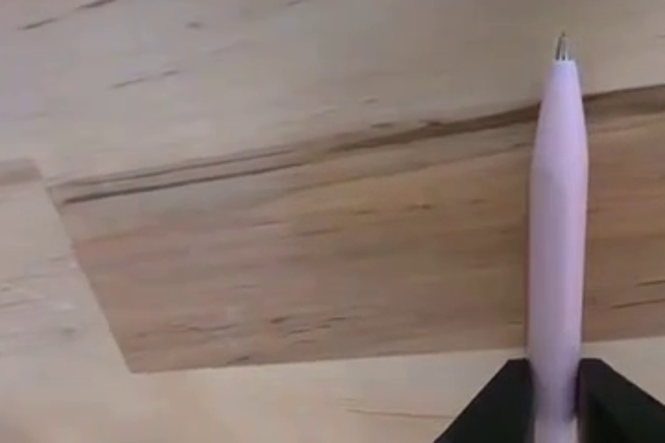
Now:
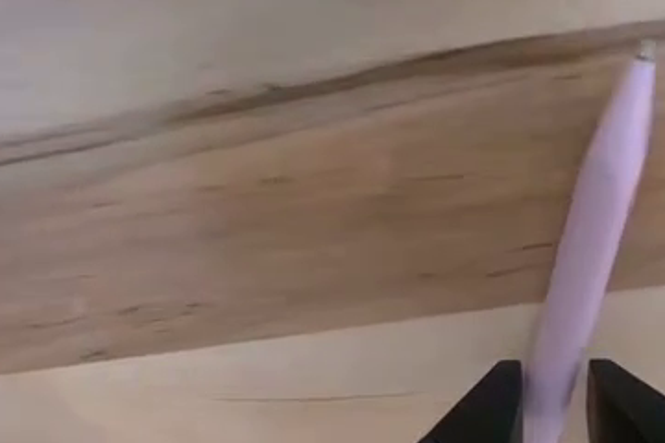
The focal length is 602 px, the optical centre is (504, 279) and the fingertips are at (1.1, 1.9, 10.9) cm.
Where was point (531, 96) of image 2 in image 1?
out of view
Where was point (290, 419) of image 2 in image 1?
[396, 433]
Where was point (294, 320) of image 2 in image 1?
[423, 339]
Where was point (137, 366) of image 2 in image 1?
[283, 372]
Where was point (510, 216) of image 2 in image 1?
[638, 252]
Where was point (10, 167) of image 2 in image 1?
[198, 185]
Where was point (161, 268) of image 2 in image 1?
[311, 283]
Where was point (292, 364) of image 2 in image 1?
[416, 381]
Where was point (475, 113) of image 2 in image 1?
[614, 153]
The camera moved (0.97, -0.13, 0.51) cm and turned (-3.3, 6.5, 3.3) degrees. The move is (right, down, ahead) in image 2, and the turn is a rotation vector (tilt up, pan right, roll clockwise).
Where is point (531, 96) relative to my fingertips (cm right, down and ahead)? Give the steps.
Match in image 1: out of view, so can't triangulate
Estimated depth ≈ 9.0 cm
Right of the camera = (x − centre x) × depth / focal length = (531 − 504) × 9.0 / 602 = 0.4 cm
Down from the camera = (y − centre y) × depth / focal length = (96 − 279) × 9.0 / 602 = -2.7 cm
From the fingertips = (right, down, depth) − fingertips = (0.4, -2.7, 9.0) − (1.1, 1.9, 10.9) = (-0.7, -4.6, -1.9) cm
Would closing now pinch that exact spot? no
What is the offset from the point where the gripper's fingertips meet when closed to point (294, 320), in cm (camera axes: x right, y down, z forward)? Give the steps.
Match in image 1: (423, 339)
Lens distortion: small
With the camera's turn undone = (423, 339) rotated by (3.3, -6.5, -3.3) degrees = (355, 312)
Parallax in x = 355 − 294 = 61 px
Pixels from centre = 355 − 504 = -149 px
Depth = (focal length × move right − pixels from centre × move ahead) / parallax = (602 × 0.97 − (-149) × 0.51) / 61 = (583.94 − (-75.99)) / 61 = 659.93 / 61 = 10.8 cm
Right of the camera = (x − centre x) × depth / focal length = (294 − 504) × 10.8 / 602 = -3.8 cm
Down from the camera = (y − centre y) × depth / focal length = (320 − 279) × 10.8 / 602 = 0.7 cm
From the fingertips = (right, down, depth) − fingertips = (-3.8, 0.7, 10.8) − (1.1, 1.9, 10.9) = (-4.9, -1.2, -0.1) cm
Would closing now pinch that exact spot? maybe
